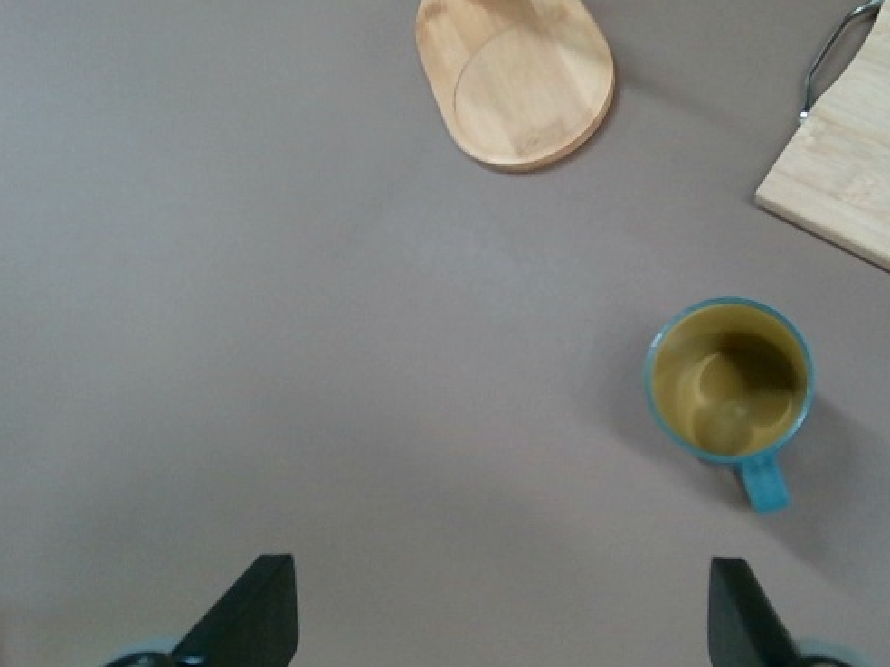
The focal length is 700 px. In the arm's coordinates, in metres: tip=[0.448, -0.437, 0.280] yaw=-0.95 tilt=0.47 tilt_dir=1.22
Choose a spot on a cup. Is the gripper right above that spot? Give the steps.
Cup: pixel (728, 362)
Going straight down, the gripper lands at: (665, 564)
Error right in the picture ≈ 0.049 m
Error up in the picture ≈ 0.121 m
Picture right, in the arm's axes = (cos(yaw), sin(yaw)) = (cos(-0.95), sin(-0.95)) = (0.582, -0.813)
Picture up, in the arm's axes = (-sin(yaw), cos(yaw)) = (0.813, 0.582)
Move = error right · picture right + error up · picture up = 0.049 · (0.582, -0.813) + 0.121 · (0.813, 0.582) = (0.127, 0.031) m
New position = tip + move = (0.448, -0.437) + (0.127, 0.031) = (0.575, -0.406) m
Length of the move = √(0.127² + 0.031²) = 0.131 m
Lined up (within 0.02 m)? 0.131 ≥ 0.02, so no
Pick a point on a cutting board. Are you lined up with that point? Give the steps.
Cutting board: pixel (880, 167)
Going straight down, the gripper lands at: (665, 564)
Error right in the picture ≈ 0.152 m
Error up in the picture ≈ 0.233 m
Picture right, in the arm's axes = (cos(yaw), sin(yaw)) = (cos(-0.95), sin(-0.95)) = (0.582, -0.813)
Picture up, in the arm's axes = (-sin(yaw), cos(yaw)) = (0.813, 0.582)
Move = error right · picture right + error up · picture up = 0.152 · (0.582, -0.813) + 0.233 · (0.813, 0.582) = (0.278, 0.012) m
New position = tip + move = (0.448, -0.437) + (0.278, 0.012) = (0.726, -0.425) m
Length of the move = √(0.278² + 0.012²) = 0.278 m
Lined up (within 0.02 m)? 0.278 ≥ 0.02, so no
